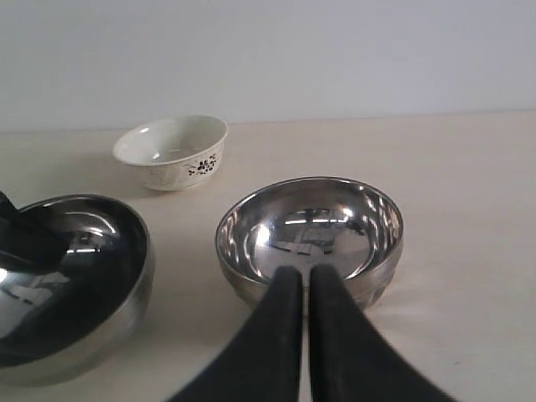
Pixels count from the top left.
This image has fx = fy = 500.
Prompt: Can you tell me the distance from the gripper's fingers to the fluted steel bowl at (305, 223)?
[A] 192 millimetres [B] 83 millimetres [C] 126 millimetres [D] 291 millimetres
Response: [D]

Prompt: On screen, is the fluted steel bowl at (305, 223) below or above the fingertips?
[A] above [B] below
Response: [A]

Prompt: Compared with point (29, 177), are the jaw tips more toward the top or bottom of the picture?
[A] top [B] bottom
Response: [B]

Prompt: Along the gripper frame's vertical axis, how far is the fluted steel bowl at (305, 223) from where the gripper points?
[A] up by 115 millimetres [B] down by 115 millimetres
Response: [B]

